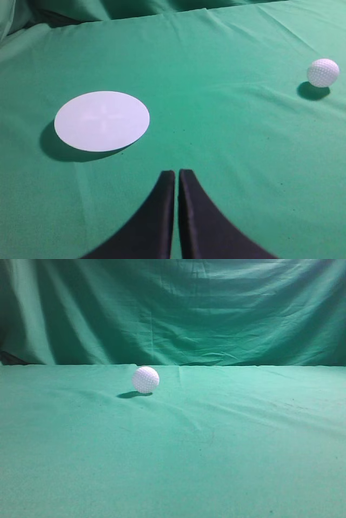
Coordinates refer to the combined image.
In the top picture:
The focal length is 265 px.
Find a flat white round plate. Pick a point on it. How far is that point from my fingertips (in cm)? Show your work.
Where the fingertips would meet: at (178, 190), depth ≈ 12.0 cm
Flat white round plate: at (102, 121), depth ≈ 34.4 cm
Ahead = object depth − fingertip depth = 34.4 − 12.0 = 22.4 cm
Right of the fingertips ≈ -9.4 cm
Down from the fingertips ≈ -3.1 cm
Straight-line distance = √(ahead² + right² + down²) = √(22.4² + (-9.4)² + (-3.1)²) = 24.5 cm
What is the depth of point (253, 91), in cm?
39.1
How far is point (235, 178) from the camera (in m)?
0.273
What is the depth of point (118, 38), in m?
0.575
